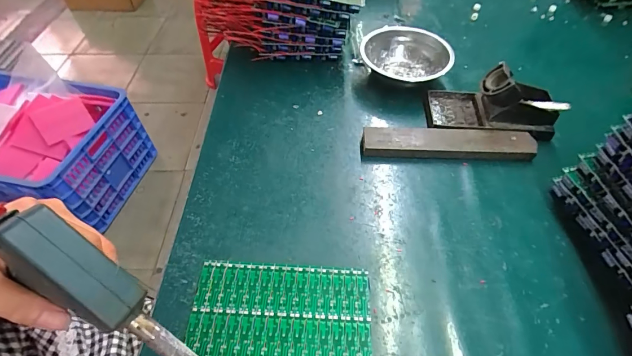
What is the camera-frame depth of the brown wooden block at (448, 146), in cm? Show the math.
Edges: (361, 141), (537, 146)
True span parallel to the image plane ≈ 21.6 cm
Apparent span = √((537 − 361)² + (146 − 141)²) = 176 px
Focal length ≈ 340 px
Distance = focal length × true span / apparent span = 340 × 21.6 / 176 = 41.7 cm
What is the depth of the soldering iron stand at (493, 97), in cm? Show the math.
Edges: (427, 91), (569, 108)
True span parallel to the image plane ≈ 18.0 cm
Apparent span = √((569 − 427)² + (108 − 91)²) = 143 px
Distance = focal length × true span / apparent span = 340 × 18.0 / 143 = 42.8 cm
